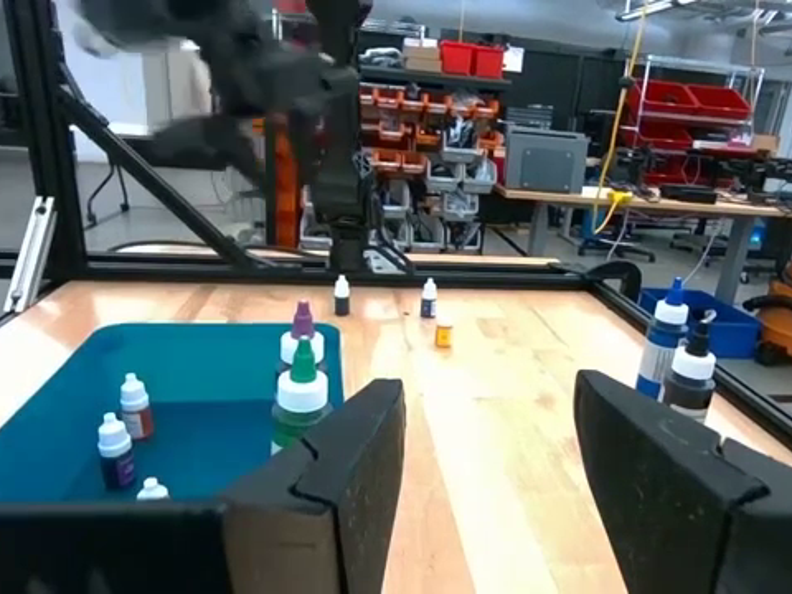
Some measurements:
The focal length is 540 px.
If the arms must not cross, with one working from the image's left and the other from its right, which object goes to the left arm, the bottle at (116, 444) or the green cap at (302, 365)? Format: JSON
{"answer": "the bottle"}

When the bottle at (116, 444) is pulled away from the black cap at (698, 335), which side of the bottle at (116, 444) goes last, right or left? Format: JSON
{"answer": "right"}

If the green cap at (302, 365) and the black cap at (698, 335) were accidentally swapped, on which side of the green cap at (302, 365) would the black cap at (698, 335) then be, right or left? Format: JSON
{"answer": "left"}

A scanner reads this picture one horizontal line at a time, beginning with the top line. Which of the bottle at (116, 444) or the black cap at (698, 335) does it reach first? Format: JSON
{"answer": "the black cap"}

